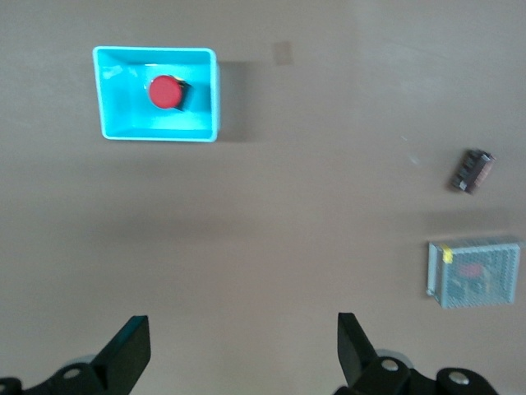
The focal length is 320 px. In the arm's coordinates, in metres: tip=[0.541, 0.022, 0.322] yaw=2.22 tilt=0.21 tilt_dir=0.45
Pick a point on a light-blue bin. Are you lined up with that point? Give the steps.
Light-blue bin: at (156, 132)
Spot straight below the gripper: (267, 179)
Gap right in the picture ≈ -0.154 m
Gap up in the picture ≈ 0.075 m
Picture right, in the arm's axes = (cos(yaw), sin(yaw)) = (cos(2.22), sin(2.22)) = (-0.605, 0.797)
Picture up, in the arm's axes = (-sin(yaw), cos(yaw)) = (-0.797, -0.605)
Move = gap right × picture right + gap up × picture up = -0.154 × (-0.605, 0.797) + 0.075 × (-0.797, -0.605) = (0.033, -0.168) m
Target = tip + move = (0.541, 0.022) + (0.033, -0.168) = (0.574, -0.146) m
Length of the move = √(0.033² + (-0.168)²) = 0.171 m
Lined up (within 0.02 m)? 0.171 ≥ 0.02, so no
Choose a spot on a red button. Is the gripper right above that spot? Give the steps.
Red button: at (165, 91)
Spot straight below the gripper: (267, 179)
Gap right in the picture ≈ -0.116 m
Gap up in the picture ≈ 0.125 m
Picture right, in the arm's axes = (cos(yaw), sin(yaw)) = (cos(2.22), sin(2.22)) = (-0.605, 0.797)
Picture up, in the arm's axes = (-sin(yaw), cos(yaw)) = (-0.797, -0.605)
Move = gap right × picture right + gap up × picture up = -0.116 × (-0.605, 0.797) + 0.125 × (-0.797, -0.605) = (-0.029, -0.168) m
Target = tip + move = (0.541, 0.022) + (-0.029, -0.168) = (0.512, -0.146) m
Length of the move = √((-0.029)² + (-0.168)²) = 0.170 m
Lined up (within 0.02 m)? 0.170 ≥ 0.02, so no
